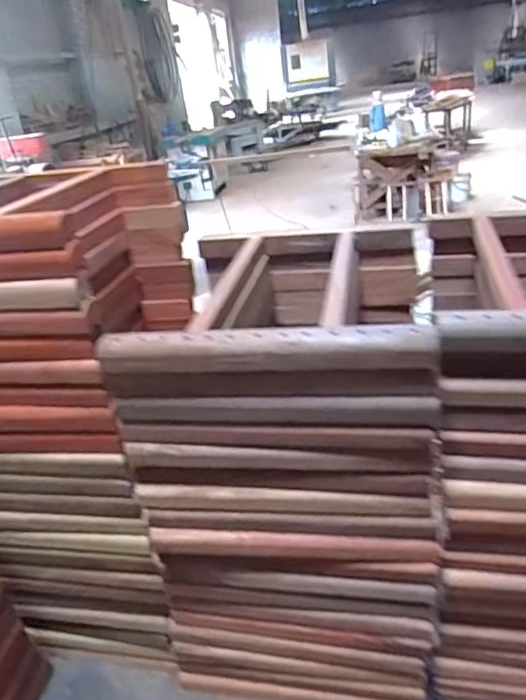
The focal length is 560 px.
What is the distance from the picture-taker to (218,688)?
75.0cm

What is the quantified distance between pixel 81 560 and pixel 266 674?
28.9 cm

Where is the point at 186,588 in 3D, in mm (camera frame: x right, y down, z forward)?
(-97, 305, 709)

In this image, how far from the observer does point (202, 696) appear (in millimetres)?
764

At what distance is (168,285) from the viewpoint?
2.942ft

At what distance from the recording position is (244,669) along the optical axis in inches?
29.17

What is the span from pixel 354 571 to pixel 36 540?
394mm

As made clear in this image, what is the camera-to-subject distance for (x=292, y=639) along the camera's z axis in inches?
27.99

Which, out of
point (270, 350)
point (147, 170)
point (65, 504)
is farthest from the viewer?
point (147, 170)

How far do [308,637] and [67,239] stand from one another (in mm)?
557

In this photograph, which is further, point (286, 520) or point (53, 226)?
point (286, 520)

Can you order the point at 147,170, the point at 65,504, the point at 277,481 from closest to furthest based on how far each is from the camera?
1. the point at 277,481
2. the point at 65,504
3. the point at 147,170

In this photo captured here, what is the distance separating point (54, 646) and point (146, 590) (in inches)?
8.16

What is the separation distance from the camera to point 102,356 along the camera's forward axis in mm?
550

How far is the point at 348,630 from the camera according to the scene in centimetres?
67.6

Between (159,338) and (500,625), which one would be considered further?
(500,625)

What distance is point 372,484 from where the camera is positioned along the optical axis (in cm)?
58.5

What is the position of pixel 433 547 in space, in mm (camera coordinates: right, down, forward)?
(185, 214, 602)

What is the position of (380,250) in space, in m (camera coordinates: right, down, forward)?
(0.175, -0.149, 0.828)

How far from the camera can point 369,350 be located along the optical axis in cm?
49.0

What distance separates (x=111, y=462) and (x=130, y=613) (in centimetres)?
25.3

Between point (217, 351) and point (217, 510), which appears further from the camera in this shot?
point (217, 510)

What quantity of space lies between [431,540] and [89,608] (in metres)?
0.478
